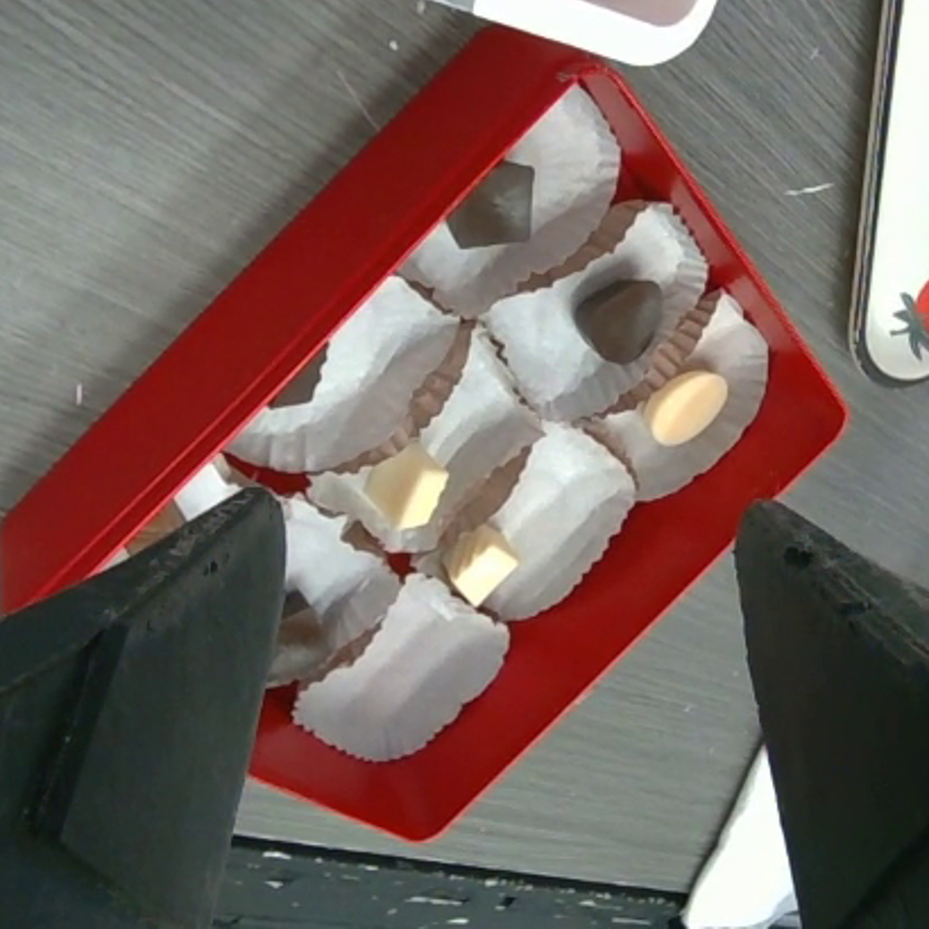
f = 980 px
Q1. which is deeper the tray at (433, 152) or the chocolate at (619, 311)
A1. the chocolate

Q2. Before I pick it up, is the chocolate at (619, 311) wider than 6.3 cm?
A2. No

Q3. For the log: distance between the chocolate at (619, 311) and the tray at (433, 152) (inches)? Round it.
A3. approx 4 in

